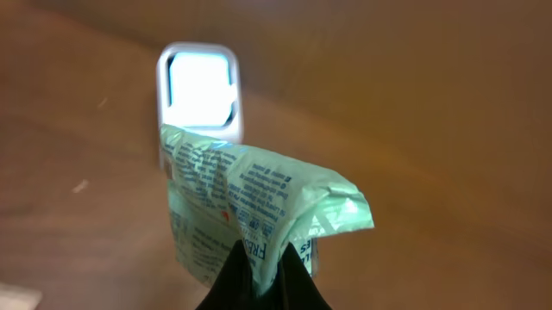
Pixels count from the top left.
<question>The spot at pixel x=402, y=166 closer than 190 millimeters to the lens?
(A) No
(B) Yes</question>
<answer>A</answer>
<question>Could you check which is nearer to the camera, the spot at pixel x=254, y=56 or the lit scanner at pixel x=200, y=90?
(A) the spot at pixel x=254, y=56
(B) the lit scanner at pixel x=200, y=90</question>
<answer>B</answer>
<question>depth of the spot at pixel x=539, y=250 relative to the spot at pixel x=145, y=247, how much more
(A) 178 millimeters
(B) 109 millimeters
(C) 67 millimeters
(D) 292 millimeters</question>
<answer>A</answer>
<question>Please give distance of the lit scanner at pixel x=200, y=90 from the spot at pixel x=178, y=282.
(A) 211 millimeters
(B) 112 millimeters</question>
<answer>A</answer>
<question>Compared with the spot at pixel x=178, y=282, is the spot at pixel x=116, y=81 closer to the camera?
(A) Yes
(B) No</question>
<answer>B</answer>
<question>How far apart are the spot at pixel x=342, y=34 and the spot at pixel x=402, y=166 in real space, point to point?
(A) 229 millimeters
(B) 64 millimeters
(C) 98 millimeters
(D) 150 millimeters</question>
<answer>A</answer>
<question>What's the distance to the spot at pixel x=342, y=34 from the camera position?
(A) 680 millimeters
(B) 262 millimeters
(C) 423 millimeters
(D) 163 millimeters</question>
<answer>C</answer>
